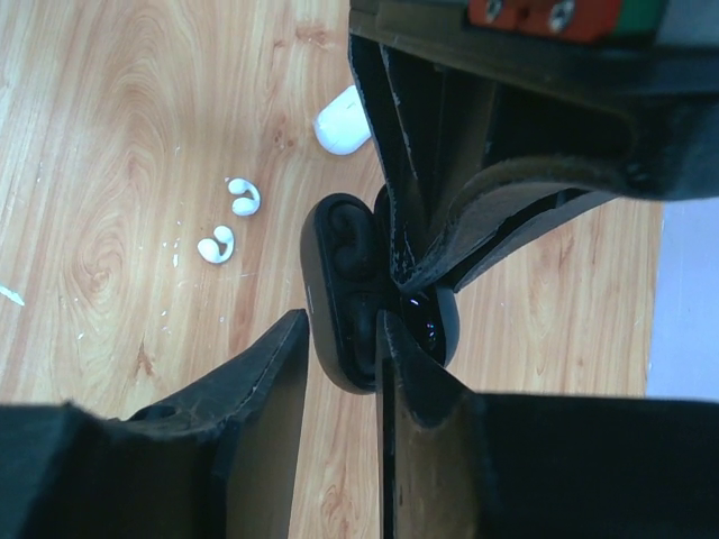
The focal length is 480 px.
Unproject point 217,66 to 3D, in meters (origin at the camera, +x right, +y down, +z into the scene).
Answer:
(-0.107, -0.152, 0.358)

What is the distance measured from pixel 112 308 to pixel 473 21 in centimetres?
32.7

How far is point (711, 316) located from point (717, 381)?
62 mm

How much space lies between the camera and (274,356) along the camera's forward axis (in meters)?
0.105

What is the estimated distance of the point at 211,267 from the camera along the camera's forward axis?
35.4 cm

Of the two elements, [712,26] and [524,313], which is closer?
[712,26]

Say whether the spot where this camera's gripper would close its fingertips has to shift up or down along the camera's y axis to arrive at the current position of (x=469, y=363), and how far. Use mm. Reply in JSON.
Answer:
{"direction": "down", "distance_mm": 67}

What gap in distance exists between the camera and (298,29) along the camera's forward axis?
383 mm

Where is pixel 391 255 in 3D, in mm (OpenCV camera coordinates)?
(10, -4, 153)

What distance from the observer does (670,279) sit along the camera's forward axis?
0.517 metres

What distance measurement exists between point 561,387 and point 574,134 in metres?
0.474

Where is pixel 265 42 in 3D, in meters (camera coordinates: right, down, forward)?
(-0.073, -0.177, 0.373)

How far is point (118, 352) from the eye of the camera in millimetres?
330

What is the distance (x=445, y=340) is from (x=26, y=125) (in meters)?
0.318

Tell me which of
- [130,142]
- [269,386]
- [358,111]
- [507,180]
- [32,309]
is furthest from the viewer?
[358,111]

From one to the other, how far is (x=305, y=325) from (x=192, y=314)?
22.8 centimetres

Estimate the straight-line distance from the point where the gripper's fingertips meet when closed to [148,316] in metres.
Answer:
0.235

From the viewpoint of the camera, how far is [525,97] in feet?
0.216

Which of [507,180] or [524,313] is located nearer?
[507,180]

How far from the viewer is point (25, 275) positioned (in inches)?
12.18

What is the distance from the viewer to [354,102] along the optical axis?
373 millimetres

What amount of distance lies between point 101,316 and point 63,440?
32.8 centimetres

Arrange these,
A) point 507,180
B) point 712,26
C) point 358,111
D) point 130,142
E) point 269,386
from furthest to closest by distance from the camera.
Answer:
point 358,111
point 130,142
point 269,386
point 507,180
point 712,26

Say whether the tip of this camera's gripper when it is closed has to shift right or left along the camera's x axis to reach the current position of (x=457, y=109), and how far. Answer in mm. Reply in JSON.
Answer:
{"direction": "right", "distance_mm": 26}

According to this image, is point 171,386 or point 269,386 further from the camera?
point 171,386

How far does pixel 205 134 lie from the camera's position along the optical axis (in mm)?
354

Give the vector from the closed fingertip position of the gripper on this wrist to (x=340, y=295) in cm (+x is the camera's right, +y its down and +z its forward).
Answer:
(0.2, -0.9, 0.2)
